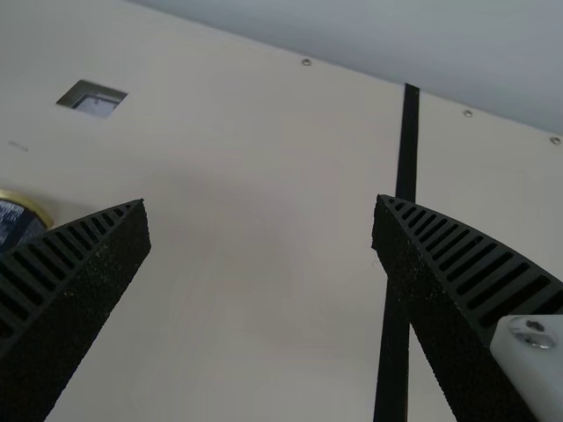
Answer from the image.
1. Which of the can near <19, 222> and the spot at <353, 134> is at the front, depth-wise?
the can near <19, 222>
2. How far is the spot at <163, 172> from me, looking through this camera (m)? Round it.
0.36 m
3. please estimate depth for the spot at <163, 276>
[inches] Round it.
12 in
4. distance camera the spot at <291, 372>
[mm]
275 mm
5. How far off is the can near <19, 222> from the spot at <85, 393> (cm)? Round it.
13 cm
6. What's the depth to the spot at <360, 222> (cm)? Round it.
37 cm
